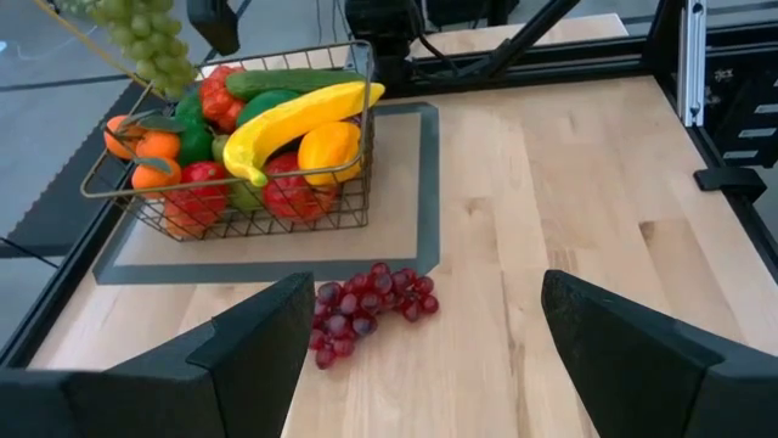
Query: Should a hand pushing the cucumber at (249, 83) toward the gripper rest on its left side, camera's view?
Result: yes
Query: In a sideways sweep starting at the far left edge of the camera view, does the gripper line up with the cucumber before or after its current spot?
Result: before
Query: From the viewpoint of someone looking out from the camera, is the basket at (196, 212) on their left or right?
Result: left
